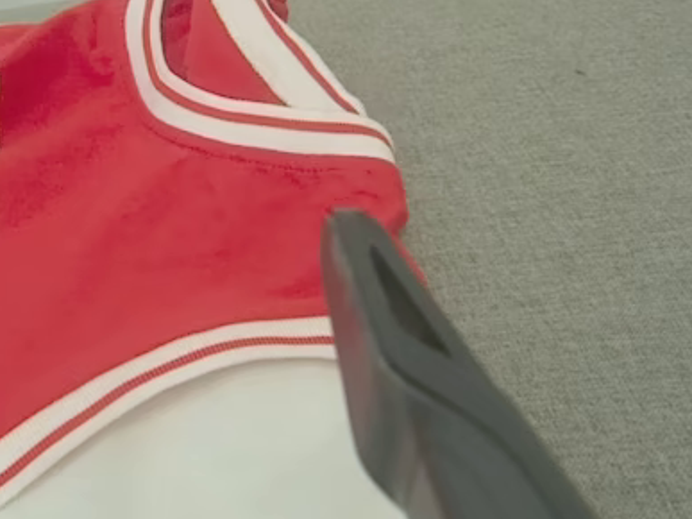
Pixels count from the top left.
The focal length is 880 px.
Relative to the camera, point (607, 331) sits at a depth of 9.0 inches.
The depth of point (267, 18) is 11.1 inches.
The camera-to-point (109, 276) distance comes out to 9.1 inches.
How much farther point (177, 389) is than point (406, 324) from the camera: 4.4 inches.
